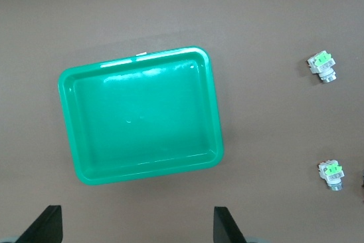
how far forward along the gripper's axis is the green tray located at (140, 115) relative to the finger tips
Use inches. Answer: Around 16.9 in.
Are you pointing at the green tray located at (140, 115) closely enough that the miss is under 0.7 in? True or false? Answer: False.
